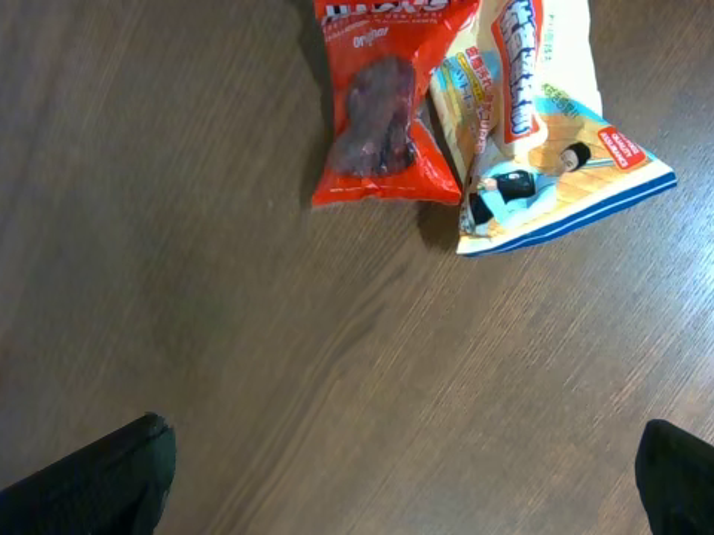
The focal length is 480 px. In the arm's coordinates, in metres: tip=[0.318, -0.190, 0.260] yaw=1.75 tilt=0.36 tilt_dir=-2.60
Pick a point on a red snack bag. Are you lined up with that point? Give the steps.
Red snack bag: pixel (388, 37)
Going straight down, the gripper lands at: (452, 280)
Error right in the image ~ -0.038 m
Error up in the image ~ 0.153 m
Image right, in the arm's axes = (cos(yaw), sin(yaw)) = (cos(1.75), sin(1.75)) = (-0.178, 0.984)
Image up, in the arm's axes = (-sin(yaw), cos(yaw)) = (-0.984, -0.178)
Move = error right * image right + error up * image up = -0.038 * (-0.178, 0.984) + 0.153 * (-0.984, -0.178) = (-0.144, -0.065) m
Goal = tip + move = (0.318, -0.190) + (-0.144, -0.065) = (0.174, -0.255) m
Distance to move = sqrt((-0.144)**2 + (-0.065)**2) = 0.158 m
Lined up (within 0.02 m)? 0.158 >= 0.02, so no
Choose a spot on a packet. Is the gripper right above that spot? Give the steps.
Packet: pixel (554, 171)
Going straight down, the gripper lands at: (452, 280)
Error right in the image ~ 0.061 m
Error up in the image ~ 0.074 m
Image right, in the arm's axes = (cos(yaw), sin(yaw)) = (cos(1.75), sin(1.75)) = (-0.178, 0.984)
Image up, in the arm's axes = (-sin(yaw), cos(yaw)) = (-0.984, -0.178)
Move = error right * image right + error up * image up = 0.061 * (-0.178, 0.984) + 0.074 * (-0.984, -0.178) = (-0.084, 0.047) m
Goal = tip + move = (0.318, -0.190) + (-0.084, 0.047) = (0.234, -0.143) m
Distance to move = sqrt((-0.084)**2 + 0.047**2) = 0.096 m
Lined up (within 0.02 m)? 0.096 >= 0.02, so no
